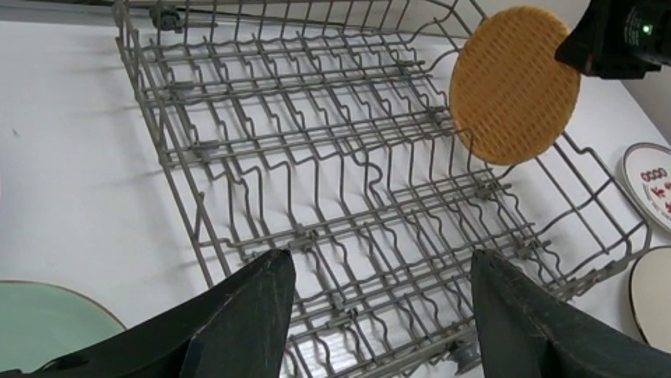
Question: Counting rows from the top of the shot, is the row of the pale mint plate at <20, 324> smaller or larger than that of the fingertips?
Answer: larger

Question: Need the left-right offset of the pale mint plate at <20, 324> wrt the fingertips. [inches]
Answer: left by 10.5 inches

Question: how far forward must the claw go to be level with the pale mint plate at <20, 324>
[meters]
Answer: 0.093 meters

